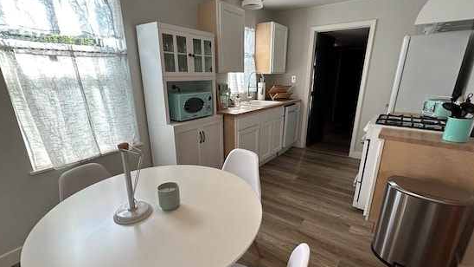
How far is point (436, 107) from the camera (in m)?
2.268
